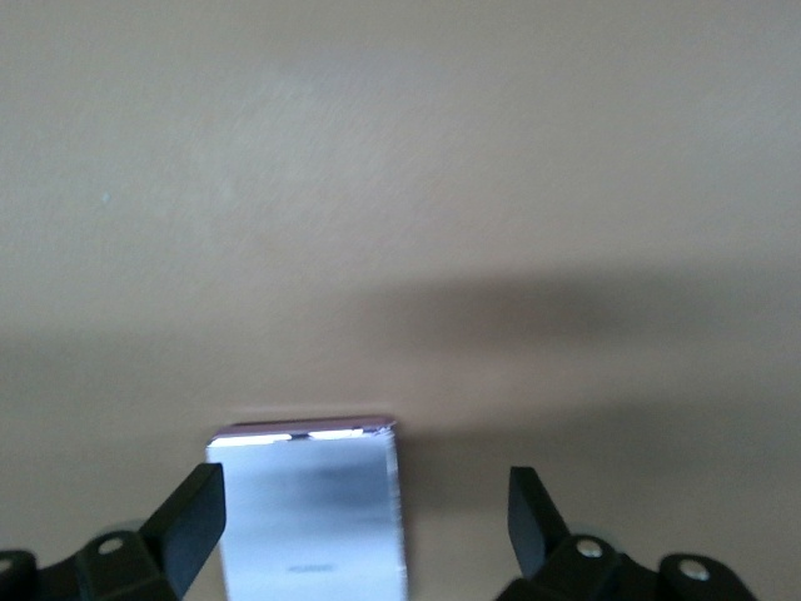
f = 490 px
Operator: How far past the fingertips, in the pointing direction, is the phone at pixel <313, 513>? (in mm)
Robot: 29
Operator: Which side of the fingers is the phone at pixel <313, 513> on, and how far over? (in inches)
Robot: 1.0 left
